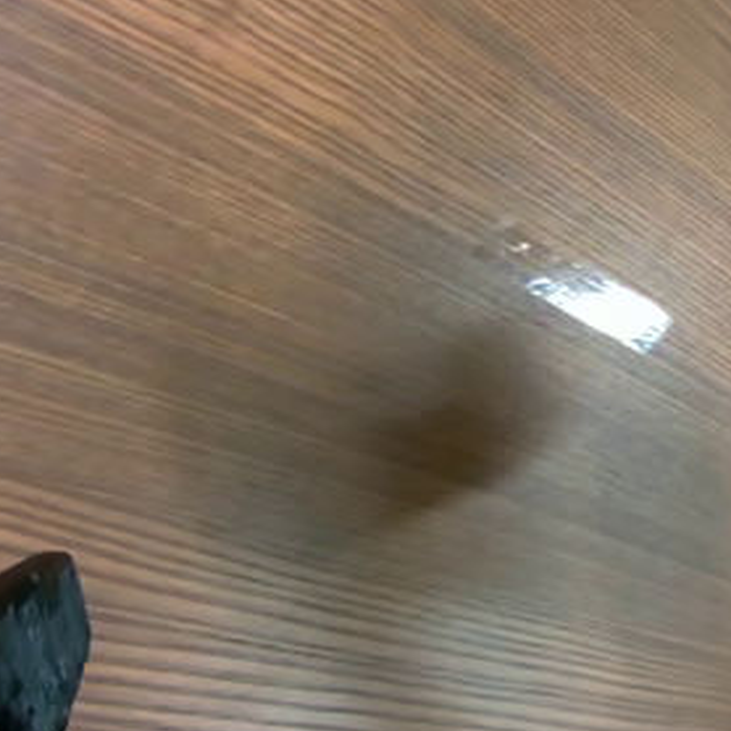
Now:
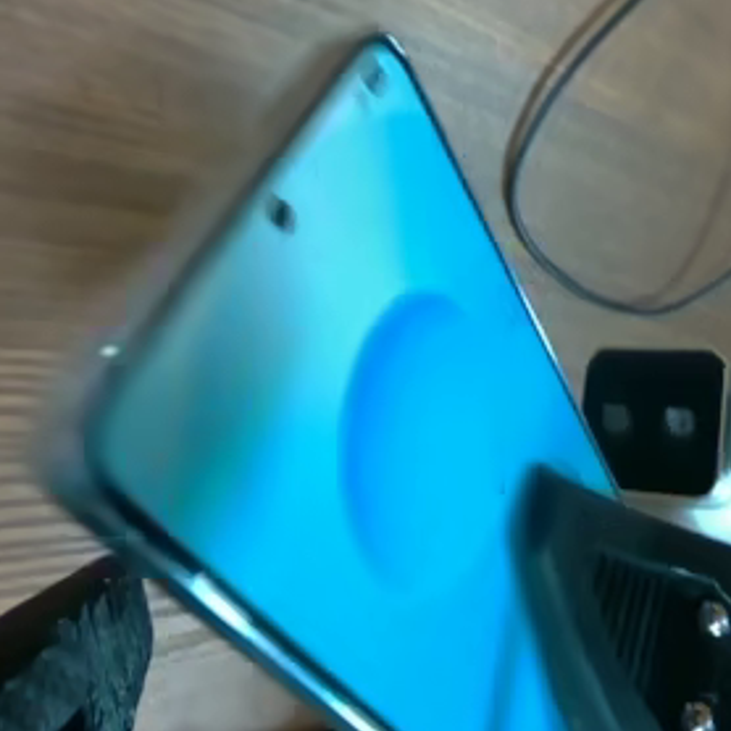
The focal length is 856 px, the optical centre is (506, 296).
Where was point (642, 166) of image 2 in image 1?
out of view
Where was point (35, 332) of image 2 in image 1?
[388, 570]
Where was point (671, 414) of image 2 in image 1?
out of view
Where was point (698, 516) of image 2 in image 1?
out of view
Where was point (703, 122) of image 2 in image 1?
out of view
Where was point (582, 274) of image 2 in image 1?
out of view
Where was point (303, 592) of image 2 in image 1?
out of view
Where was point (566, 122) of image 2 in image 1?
out of view
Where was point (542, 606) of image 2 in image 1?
out of view
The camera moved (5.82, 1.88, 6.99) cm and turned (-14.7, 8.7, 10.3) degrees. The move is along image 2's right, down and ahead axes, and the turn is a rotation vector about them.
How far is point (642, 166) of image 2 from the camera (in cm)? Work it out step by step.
In image 1: out of view, so can't triangulate
Depth: about 39.4 cm
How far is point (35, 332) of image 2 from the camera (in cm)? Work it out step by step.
In image 1: (388, 570)
Lens distortion: small
With the camera's turn undone = (388, 570) rotated by (14.7, -8.7, -10.3) degrees = (292, 374)
Shift in x = 292 - 35 = 257 px
Pixels from centre = 292 - 506 = -214 px
Depth = (focal length * move right - pixels from centre * move ahead) / shift = (856 * 5.82 - (-214) * 6.99) / 257 = (4981.92 - (-1495.86)) / 257 = 6477.78 / 257 = 25.2 cm
